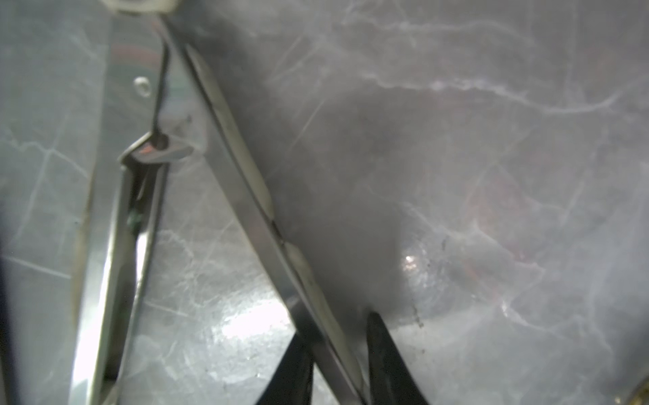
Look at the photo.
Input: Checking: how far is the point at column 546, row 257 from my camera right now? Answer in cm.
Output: ~8.9 centimeters.
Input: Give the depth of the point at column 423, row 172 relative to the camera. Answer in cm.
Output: ~8.1 centimeters.
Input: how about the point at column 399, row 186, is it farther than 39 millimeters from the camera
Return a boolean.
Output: True
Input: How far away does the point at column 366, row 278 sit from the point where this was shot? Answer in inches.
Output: ~3.6 inches.
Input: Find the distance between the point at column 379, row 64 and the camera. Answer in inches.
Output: ~2.9 inches.
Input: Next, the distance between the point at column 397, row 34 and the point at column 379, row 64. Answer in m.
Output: ~0.010 meters.
